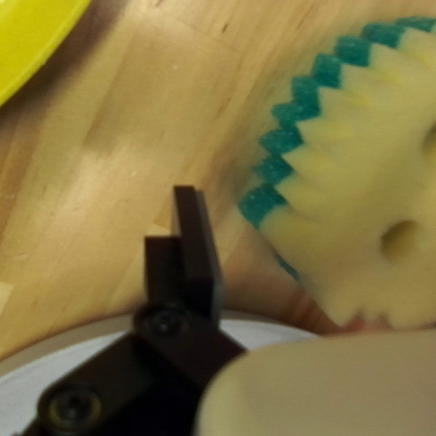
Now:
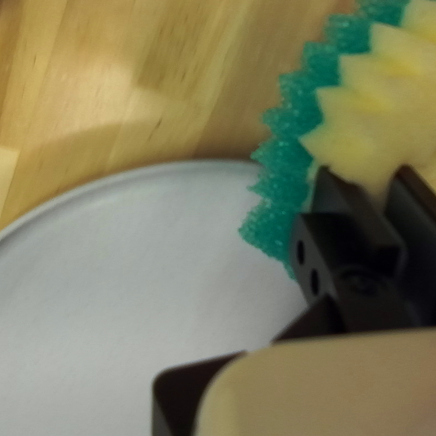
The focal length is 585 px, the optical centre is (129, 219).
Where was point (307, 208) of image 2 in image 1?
moved
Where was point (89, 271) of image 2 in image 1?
hidden
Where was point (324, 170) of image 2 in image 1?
moved
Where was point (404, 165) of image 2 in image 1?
moved
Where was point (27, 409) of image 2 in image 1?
out of view
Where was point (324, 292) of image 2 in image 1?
on the gripper
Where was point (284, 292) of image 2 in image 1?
out of view
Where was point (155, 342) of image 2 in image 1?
out of view
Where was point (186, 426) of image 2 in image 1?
on the gripper
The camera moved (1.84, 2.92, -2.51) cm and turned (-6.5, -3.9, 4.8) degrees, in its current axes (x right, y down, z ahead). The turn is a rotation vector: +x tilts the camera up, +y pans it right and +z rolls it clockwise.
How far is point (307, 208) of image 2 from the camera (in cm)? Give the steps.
Match in image 1: it moved, so can't triangulate
Estimated depth: about 15.4 cm
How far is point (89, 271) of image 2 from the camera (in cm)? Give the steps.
Match in image 1: hidden, so can't triangulate
Estimated depth: about 26.2 cm
